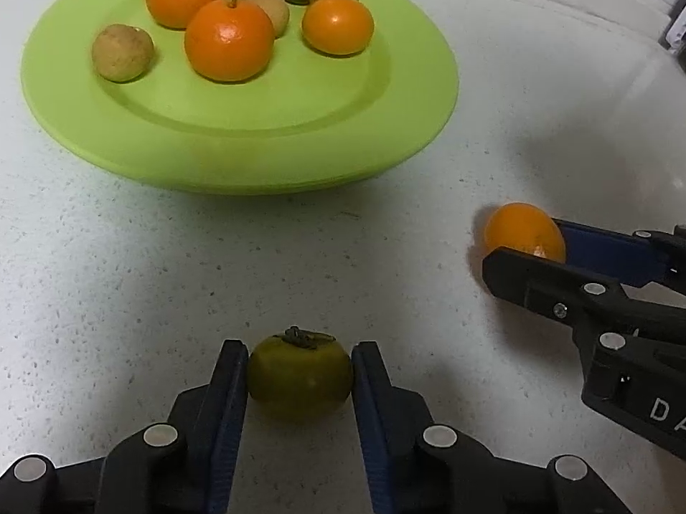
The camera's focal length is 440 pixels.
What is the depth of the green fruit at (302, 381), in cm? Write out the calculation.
True span ~ 2.4 cm
Edge pixels: (281, 335), (318, 417)
Span in the image = sqrt((318 - 281)**2 + (417 - 335)**2) = 90 px
Distance from the camera = focal length * true span / span in the image = 440 * 2.4 / 90 = 11.7 cm
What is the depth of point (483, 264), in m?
0.152
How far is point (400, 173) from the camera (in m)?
0.185
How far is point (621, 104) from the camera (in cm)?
27.4
